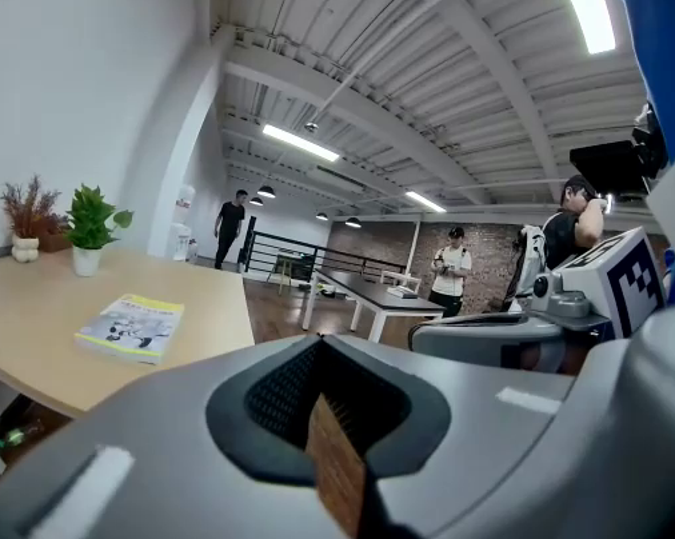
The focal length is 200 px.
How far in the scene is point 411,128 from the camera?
2.302 metres

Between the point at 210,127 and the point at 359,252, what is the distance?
440.1 cm

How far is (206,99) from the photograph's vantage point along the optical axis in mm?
1251

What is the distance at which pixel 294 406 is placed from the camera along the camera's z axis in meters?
0.085

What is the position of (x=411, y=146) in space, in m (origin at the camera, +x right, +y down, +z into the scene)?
(1.054, -1.648, 2.359)

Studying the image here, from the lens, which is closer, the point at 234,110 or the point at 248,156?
the point at 234,110

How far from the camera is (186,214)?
1.906 m

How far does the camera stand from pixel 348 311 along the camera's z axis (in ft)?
11.561

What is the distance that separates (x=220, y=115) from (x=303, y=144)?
1.668 m

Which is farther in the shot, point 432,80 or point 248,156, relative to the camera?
point 248,156

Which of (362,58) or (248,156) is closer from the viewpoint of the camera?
(362,58)

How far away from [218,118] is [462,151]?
157.38 inches

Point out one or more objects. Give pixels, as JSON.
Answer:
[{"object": "book", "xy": [132, 324]}]

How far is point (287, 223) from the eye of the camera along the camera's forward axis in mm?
4754

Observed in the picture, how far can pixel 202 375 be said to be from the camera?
60mm

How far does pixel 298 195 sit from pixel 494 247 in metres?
4.654

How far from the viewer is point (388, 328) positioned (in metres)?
3.015

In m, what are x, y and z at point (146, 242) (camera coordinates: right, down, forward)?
(-1.492, -0.160, 1.162)
